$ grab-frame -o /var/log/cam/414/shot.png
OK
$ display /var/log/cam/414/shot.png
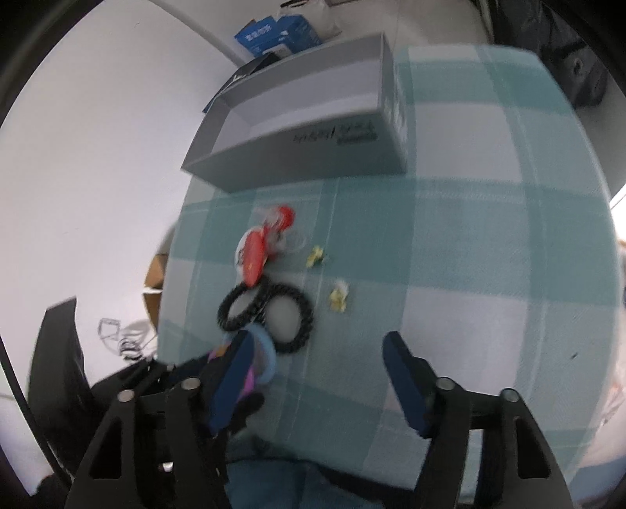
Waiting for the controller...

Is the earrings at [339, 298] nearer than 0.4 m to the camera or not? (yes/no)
yes

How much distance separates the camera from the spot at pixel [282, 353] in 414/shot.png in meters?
Around 0.162 m.

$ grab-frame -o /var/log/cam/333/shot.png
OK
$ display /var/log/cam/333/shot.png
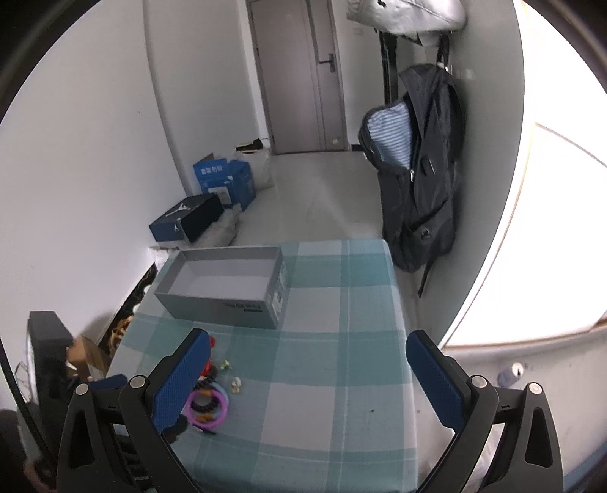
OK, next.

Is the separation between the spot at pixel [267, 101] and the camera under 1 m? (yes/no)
no

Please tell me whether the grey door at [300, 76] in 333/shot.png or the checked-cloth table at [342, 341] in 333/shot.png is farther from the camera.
The grey door is the farther one.

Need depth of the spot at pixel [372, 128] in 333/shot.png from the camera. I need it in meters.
Close to 0.359 m.

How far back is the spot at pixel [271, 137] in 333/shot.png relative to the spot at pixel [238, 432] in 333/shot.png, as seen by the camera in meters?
About 2.086 m.

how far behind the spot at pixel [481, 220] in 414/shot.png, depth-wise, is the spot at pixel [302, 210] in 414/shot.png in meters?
by 0.064 m

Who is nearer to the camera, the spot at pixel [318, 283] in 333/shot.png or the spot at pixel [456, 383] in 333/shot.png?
The spot at pixel [456, 383] in 333/shot.png is closer to the camera.

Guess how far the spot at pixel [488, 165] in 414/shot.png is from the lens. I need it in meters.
Roughly 0.116 m from the viewpoint.

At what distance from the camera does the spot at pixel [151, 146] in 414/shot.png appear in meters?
Somewhere near 0.684 m.

